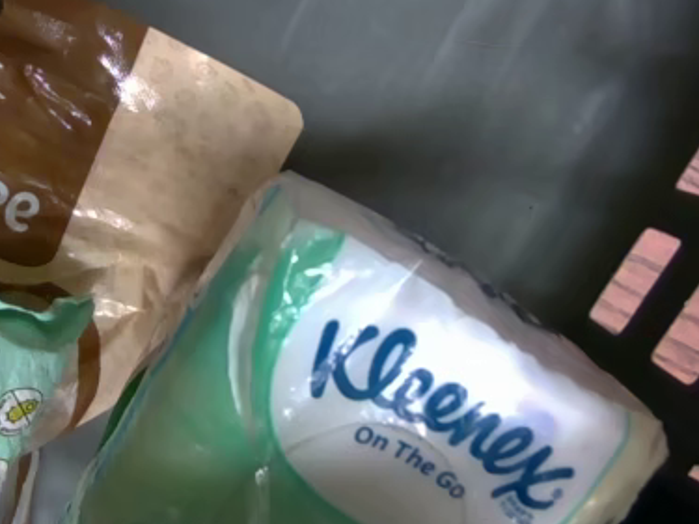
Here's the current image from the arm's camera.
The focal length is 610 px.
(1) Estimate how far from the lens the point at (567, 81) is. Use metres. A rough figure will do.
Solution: 0.17 m or so.
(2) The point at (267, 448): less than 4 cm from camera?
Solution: No.
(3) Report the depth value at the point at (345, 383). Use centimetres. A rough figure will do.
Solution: Looks like 7 cm.
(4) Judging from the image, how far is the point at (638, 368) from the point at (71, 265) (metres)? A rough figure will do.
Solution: Approximately 0.13 m.
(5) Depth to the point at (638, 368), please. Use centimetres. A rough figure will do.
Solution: Estimated at 14 cm.
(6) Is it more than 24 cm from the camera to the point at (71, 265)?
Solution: No.
